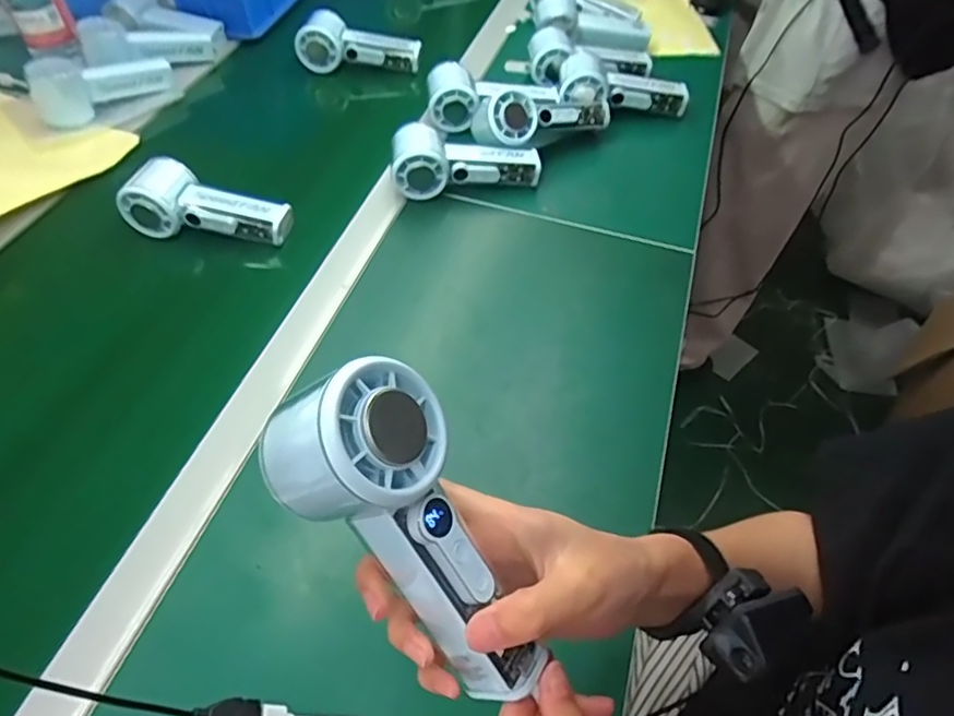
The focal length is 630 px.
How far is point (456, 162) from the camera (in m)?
0.62
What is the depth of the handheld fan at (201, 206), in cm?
61.1
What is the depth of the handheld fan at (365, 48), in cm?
81.2
